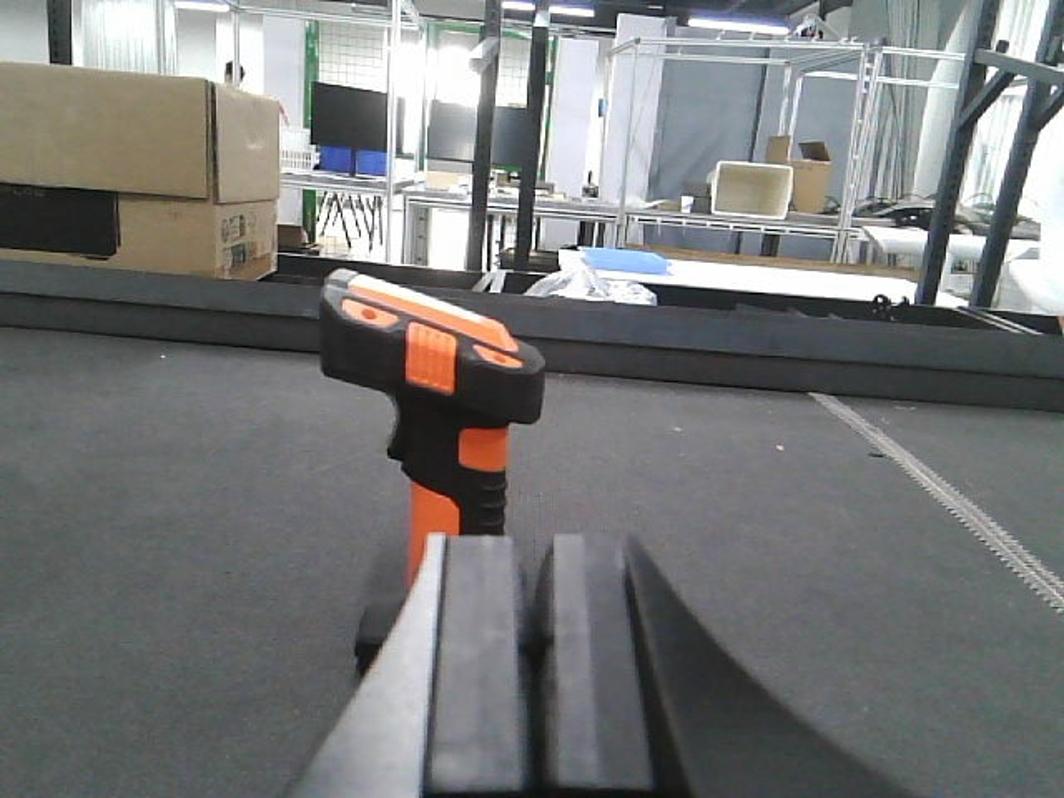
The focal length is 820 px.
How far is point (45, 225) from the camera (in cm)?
95.6
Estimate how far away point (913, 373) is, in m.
0.950
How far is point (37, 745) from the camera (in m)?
0.332
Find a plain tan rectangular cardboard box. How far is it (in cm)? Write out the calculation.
Position in the image: (78, 128)
Edges: (133, 194), (144, 74)
Span in the image = √((144 - 133)² + (194 - 74)²) = 121 px
Actual span ≈ 13.1 cm
Depth = focal length × actual span / span in the image = 820 × 13.1 / 121 = 88.8 cm
